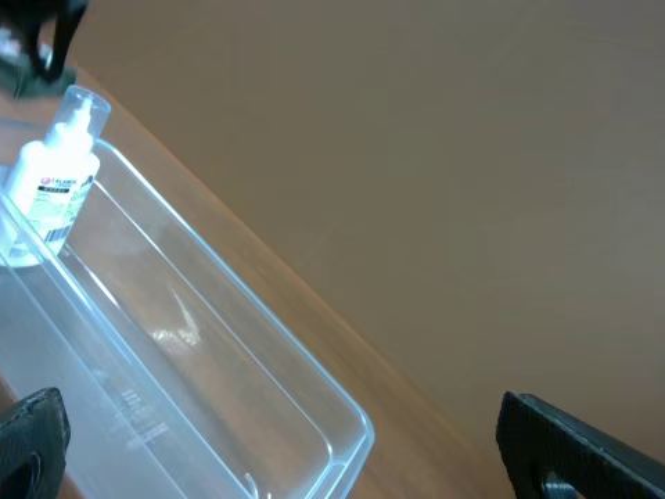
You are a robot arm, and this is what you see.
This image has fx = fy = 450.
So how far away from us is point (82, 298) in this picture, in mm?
Roughly 216 mm.
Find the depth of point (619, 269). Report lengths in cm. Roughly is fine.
Estimated at 53 cm.
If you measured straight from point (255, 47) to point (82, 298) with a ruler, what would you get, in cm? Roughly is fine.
Somewhere around 53 cm.
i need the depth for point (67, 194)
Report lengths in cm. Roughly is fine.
Point (67, 194) sits about 31 cm away.
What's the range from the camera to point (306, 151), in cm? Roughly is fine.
It's roughly 64 cm from the lens.
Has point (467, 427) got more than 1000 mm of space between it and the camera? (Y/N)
N.
